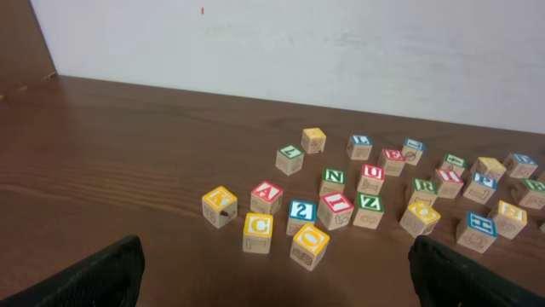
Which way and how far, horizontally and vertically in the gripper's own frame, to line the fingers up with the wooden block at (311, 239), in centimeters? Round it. 4 centimeters right and 13 centimeters down
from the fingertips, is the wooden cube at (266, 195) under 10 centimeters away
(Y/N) N
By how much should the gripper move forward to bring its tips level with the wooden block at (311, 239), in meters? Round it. 0.15 meters
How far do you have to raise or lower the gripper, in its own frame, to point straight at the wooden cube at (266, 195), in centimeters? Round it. 12 centimeters down
